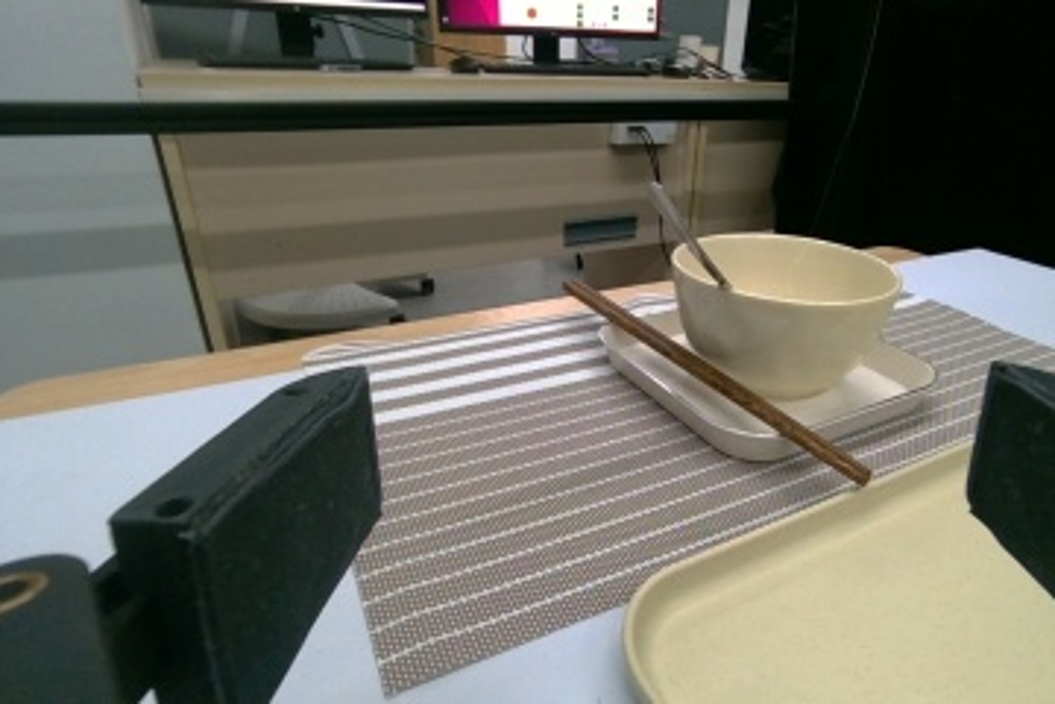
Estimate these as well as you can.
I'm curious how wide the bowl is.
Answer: approximately 0.101 m
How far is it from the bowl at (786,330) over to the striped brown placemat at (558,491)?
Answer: approximately 0.129 m
